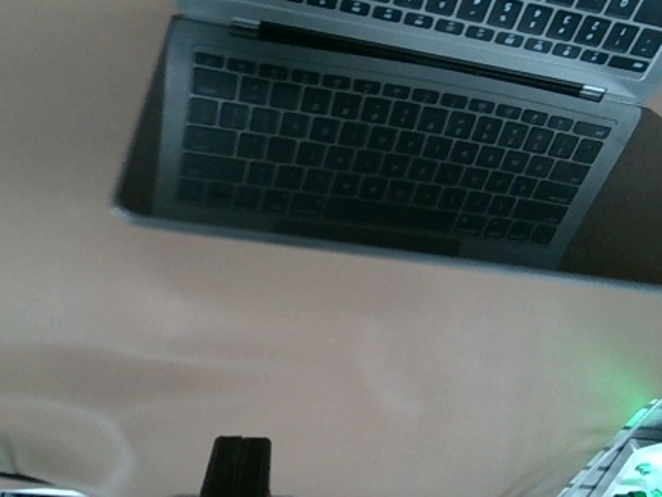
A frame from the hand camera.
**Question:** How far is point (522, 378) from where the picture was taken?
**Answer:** Around 57.6 cm

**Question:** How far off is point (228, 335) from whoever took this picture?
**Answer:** Around 48.8 cm

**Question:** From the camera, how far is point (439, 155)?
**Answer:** Around 26.3 cm

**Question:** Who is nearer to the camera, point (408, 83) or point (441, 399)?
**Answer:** Point (408, 83)

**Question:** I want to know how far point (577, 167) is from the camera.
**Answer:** Around 28.9 cm

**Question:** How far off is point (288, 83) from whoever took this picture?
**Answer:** Around 28.7 cm

